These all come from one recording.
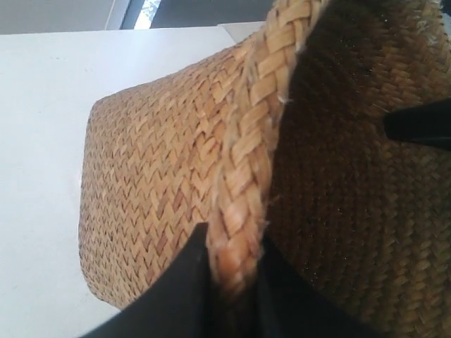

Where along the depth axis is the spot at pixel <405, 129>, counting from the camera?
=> 0.200 meters
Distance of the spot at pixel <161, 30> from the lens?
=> 0.788 meters
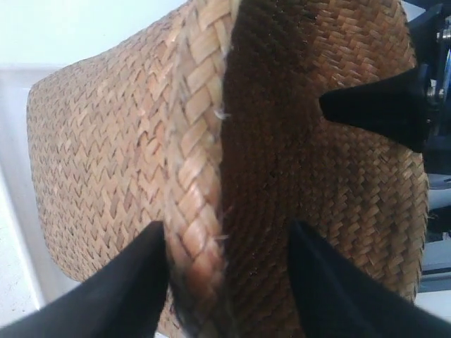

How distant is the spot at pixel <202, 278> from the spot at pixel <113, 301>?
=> 0.021 meters
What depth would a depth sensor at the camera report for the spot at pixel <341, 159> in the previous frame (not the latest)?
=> 0.236 meters
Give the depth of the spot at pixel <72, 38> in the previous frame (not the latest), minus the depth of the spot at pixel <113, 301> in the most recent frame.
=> 0.562 meters
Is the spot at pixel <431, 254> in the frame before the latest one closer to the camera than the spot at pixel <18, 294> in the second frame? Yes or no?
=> yes
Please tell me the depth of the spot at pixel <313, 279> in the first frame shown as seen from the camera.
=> 0.210 meters
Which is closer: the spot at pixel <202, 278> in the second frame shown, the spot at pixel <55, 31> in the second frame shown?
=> the spot at pixel <202, 278> in the second frame shown
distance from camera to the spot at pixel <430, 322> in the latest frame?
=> 0.063 meters
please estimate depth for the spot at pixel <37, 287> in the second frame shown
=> 0.276 meters
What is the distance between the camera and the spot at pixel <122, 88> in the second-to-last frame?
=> 0.608 meters
